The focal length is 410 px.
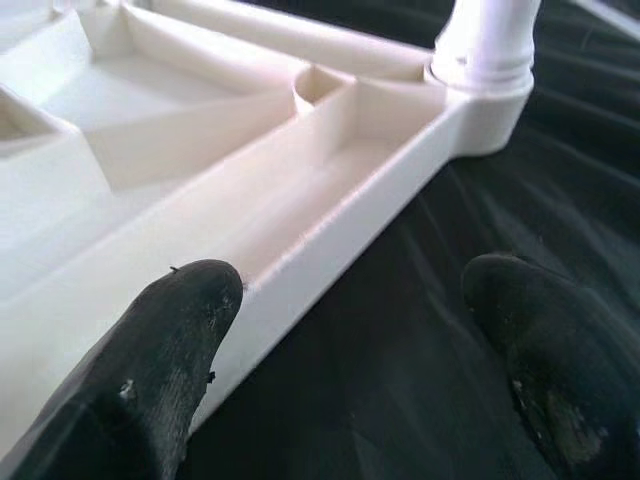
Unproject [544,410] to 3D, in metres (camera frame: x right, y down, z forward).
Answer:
(0.038, 0.030, 0.067)

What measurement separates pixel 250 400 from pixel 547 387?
97mm

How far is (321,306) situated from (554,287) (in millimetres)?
101

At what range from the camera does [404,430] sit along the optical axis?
13.0 centimetres

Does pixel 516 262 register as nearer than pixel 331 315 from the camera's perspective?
Yes

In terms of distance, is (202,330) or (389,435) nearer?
(202,330)

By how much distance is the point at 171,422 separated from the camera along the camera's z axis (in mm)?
62

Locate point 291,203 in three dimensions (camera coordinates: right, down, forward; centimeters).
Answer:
(-1.5, -1.6, 20.1)

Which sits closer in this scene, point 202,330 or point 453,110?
point 202,330

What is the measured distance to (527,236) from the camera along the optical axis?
19.3cm

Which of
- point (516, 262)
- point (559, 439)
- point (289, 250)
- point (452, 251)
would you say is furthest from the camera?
point (452, 251)

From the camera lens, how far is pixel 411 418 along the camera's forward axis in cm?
13.2

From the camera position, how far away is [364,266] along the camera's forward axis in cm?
17.9

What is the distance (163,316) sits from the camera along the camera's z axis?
0.222ft

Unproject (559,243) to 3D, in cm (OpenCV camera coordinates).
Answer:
(11.2, 0.4, 18.9)

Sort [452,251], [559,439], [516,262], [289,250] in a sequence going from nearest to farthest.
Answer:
[559,439] → [516,262] → [289,250] → [452,251]

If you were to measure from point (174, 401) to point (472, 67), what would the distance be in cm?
20.4

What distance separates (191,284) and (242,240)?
0.105 metres

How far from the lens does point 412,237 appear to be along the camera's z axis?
7.60 inches

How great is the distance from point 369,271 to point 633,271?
11.7 centimetres

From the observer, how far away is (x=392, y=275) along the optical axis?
0.175 meters

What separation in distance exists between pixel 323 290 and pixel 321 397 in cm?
4.4

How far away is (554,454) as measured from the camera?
6.5cm
